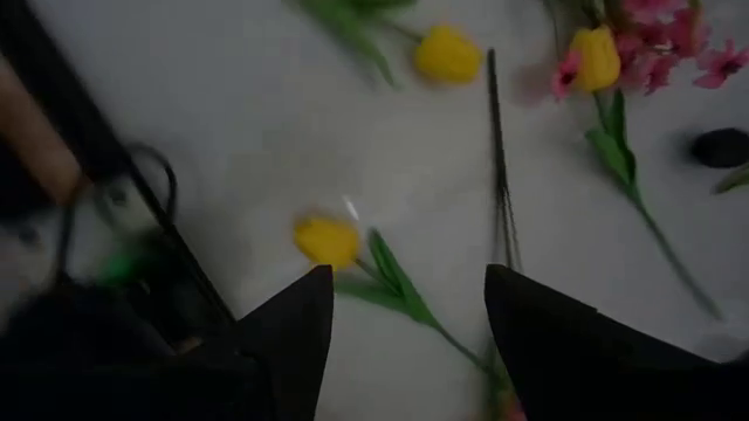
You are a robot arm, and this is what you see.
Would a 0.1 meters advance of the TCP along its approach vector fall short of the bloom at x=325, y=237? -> Yes
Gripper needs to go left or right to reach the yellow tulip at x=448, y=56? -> Right, as far as I can tell.
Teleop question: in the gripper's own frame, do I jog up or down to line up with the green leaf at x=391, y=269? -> The gripper should go down.
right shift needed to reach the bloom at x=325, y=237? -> No
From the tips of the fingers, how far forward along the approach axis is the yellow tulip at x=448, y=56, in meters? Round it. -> I'd say 0.19 meters.
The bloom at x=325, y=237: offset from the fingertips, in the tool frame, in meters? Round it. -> You'd move 0.05 meters left, 0.05 meters down and 0.15 meters forward.
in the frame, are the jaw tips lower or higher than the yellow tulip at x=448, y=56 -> The jaw tips are lower in the frame.
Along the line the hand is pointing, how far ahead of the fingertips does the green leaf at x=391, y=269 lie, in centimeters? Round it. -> It's 18 centimeters.
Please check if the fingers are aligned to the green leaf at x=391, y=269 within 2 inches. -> No
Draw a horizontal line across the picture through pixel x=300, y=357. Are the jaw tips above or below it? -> The jaw tips appear above pixel x=300, y=357 in the picture.
